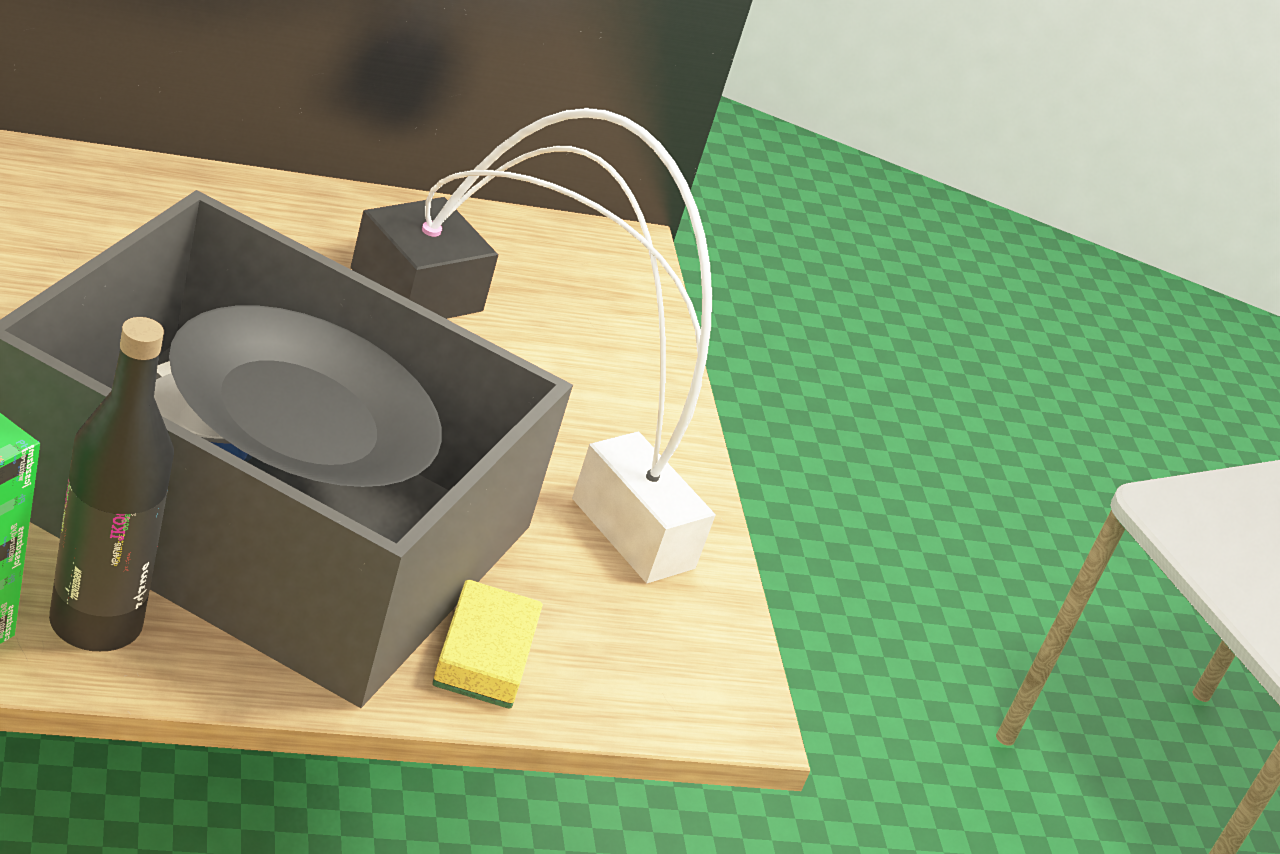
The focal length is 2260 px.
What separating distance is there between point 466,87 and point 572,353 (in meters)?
0.321

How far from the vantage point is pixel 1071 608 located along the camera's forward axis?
3.046 m

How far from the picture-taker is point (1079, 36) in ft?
13.759

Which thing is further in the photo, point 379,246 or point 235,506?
point 379,246

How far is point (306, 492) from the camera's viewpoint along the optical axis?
204.4cm

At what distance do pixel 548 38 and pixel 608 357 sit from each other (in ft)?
1.142

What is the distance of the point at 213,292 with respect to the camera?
2.108 meters

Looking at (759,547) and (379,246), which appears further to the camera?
(759,547)

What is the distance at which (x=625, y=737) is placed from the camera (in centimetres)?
191.2

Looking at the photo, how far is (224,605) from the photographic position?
6.137 feet

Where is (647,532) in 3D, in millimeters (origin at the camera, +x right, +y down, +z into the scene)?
(7, 96, 2054)

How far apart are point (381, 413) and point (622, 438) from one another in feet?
0.820

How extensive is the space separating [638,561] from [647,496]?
0.206ft

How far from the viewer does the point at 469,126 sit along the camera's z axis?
2.443 meters

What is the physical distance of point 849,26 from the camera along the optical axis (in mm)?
4318

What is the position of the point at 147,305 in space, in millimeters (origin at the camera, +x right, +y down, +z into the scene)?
(-450, -111, 2067)
